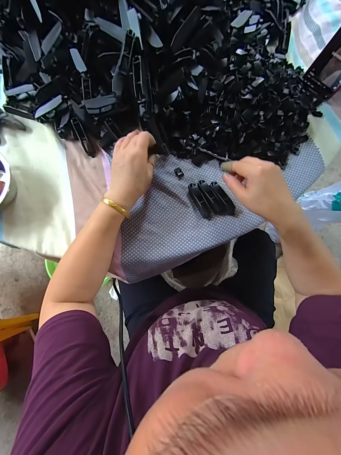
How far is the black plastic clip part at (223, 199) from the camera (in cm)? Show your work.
Edge pixels: (213, 181), (233, 216)
Real span ≈ 7.7 cm
Span in the image = √((233 − 213)² + (216 − 181)²) = 40 px
Focal length ≈ 190 px
Distance = focal length × real span / span in the image = 190 × 7.7 / 40 = 36.6 cm
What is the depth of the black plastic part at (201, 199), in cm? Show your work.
Edge pixels: (189, 184), (210, 219)
Real span ≈ 7.8 cm
Span in the image = √((210 − 189)² + (219 − 184)²) = 41 px
Distance = focal length × real span / span in the image = 190 × 7.8 / 41 = 36.1 cm
